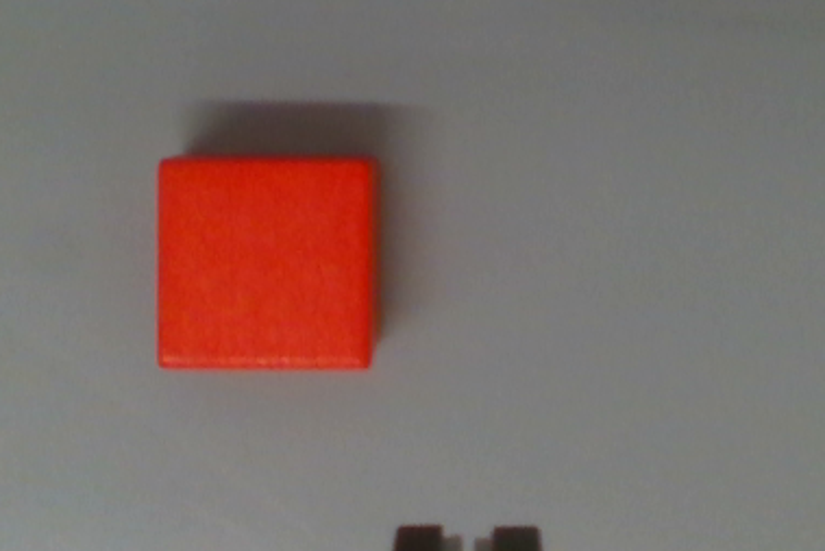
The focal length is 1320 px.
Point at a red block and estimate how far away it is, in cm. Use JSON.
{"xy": [268, 238], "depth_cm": 28.2}
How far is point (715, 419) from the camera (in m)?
0.301
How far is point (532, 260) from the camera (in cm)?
30.2
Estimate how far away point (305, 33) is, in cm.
30.2
